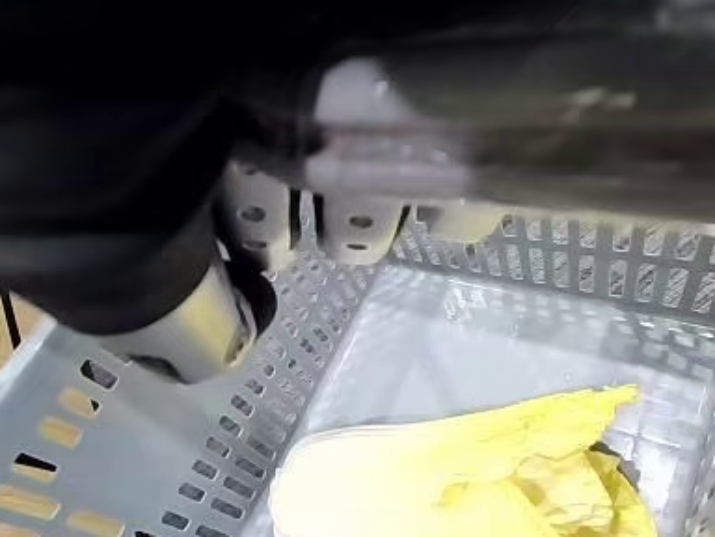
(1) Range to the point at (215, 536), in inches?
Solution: 11.7
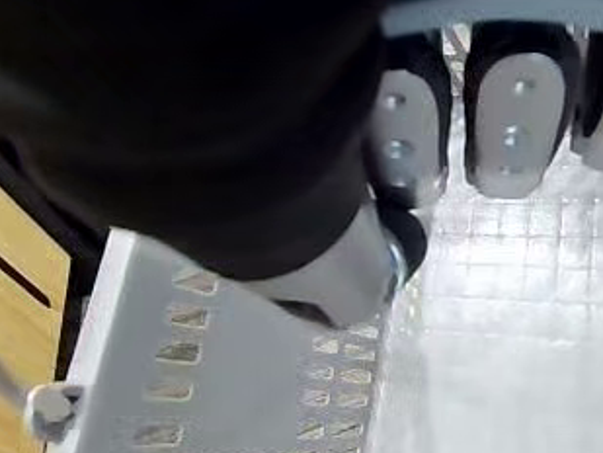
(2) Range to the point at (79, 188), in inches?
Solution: 2.8
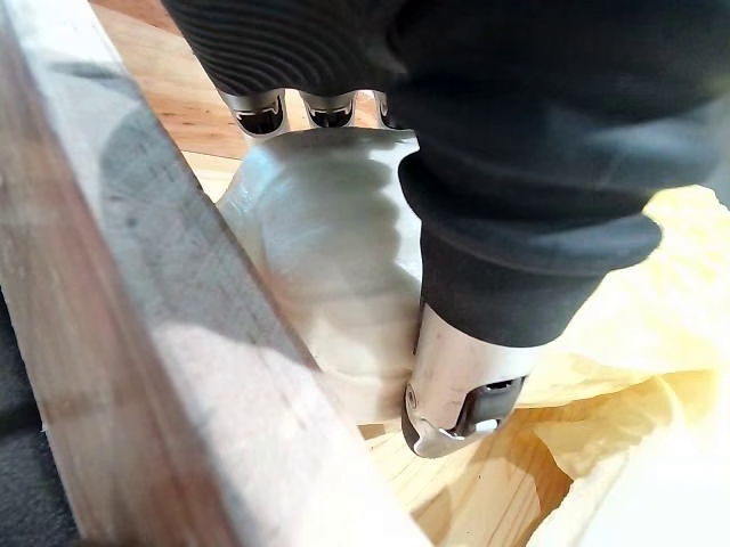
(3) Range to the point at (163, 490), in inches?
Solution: 2.0
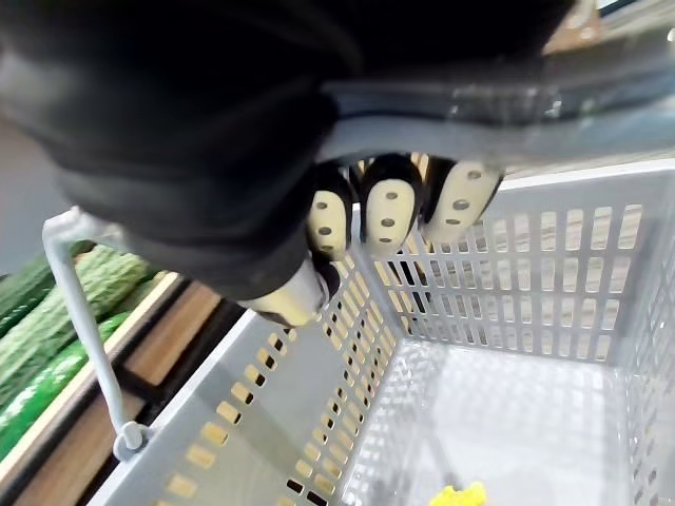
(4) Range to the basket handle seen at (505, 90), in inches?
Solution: 2.0
